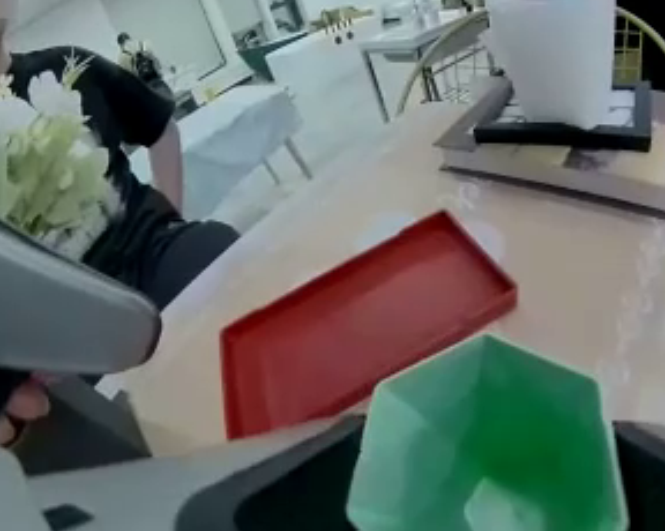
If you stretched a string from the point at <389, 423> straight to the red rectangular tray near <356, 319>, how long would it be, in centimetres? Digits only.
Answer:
13
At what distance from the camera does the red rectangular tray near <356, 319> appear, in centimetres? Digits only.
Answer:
24
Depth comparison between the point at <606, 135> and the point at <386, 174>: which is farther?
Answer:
point at <386, 174>
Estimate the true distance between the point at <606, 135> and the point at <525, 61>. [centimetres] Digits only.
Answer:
9
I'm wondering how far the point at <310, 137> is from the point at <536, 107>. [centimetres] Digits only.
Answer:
291
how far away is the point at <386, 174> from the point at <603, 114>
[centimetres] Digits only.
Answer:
22
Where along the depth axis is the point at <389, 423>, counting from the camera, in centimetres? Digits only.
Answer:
11
